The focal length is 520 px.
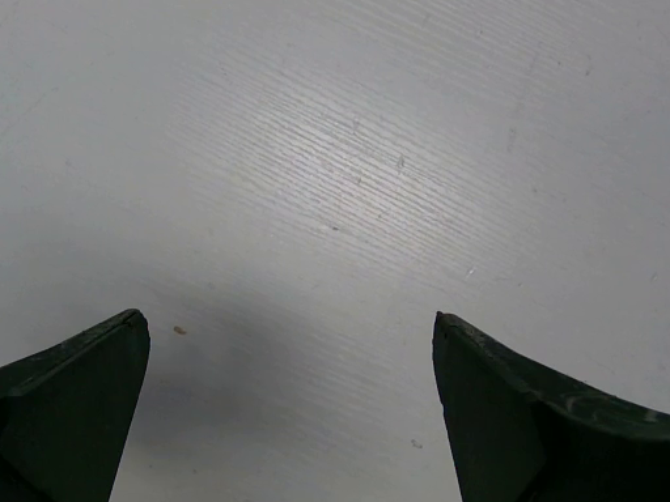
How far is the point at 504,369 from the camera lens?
9.9 cm

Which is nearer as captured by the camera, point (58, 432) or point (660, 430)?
point (660, 430)

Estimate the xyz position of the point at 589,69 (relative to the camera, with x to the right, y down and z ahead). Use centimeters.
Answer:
(14.3, -10.2, 29.9)

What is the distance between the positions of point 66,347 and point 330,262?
0.606 ft

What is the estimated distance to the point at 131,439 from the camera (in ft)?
0.894

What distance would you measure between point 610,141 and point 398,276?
5.70 inches

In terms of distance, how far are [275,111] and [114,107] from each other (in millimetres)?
85

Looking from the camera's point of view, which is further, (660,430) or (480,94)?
(480,94)

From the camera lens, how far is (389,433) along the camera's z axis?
291 mm

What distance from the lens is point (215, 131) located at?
0.273m

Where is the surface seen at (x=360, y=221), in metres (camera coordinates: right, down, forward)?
(0.014, -0.016, 0.284)

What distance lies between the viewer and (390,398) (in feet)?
0.952

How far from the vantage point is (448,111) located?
0.289m

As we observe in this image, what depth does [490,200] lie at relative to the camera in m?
0.294

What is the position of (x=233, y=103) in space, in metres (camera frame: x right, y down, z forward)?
(-0.054, -0.078, 0.273)

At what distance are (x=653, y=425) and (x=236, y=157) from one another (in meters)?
0.237

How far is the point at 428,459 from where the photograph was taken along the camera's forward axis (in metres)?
0.295

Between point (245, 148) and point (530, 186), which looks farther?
point (530, 186)

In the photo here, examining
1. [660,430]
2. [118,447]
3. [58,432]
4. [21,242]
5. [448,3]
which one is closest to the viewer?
[660,430]

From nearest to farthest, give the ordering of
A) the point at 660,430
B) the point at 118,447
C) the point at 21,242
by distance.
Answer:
the point at 660,430 → the point at 118,447 → the point at 21,242

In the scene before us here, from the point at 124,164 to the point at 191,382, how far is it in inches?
4.84

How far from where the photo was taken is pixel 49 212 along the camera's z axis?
0.263 metres

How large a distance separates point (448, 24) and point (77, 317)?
256 mm
